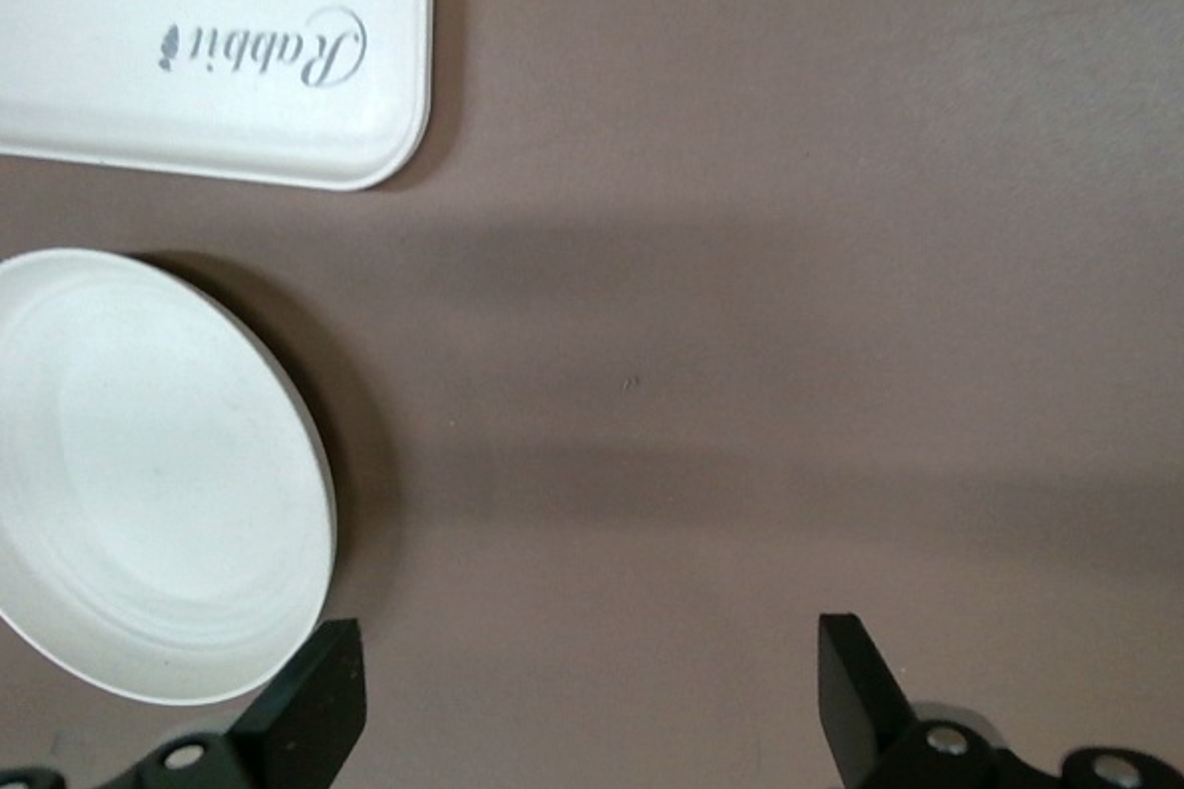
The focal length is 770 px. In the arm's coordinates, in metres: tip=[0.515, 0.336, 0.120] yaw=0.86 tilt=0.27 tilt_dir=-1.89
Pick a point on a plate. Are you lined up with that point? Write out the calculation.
Plate: at (150, 475)
Where the gripper would land: (691, 445)
Error right in the image ≈ -0.237 m
Error up in the image ≈ -0.028 m
Image right, in the arm's axes = (cos(yaw), sin(yaw)) = (cos(0.86), sin(0.86)) = (0.652, 0.758)
Image up, in the arm's axes = (-sin(yaw), cos(yaw)) = (-0.758, 0.652)
Move = error right * image right + error up * image up = -0.237 * (0.652, 0.758) + (-0.028) * (-0.758, 0.652) = (-0.133, -0.198) m
Goal = tip + move = (0.515, 0.336) + (-0.133, -0.198) = (0.382, 0.138) m
Distance to move = sqrt((-0.133)^2 + (-0.198)^2) = 0.239 m
Lined up (within 0.02 m)? 0.239 >= 0.02, so no
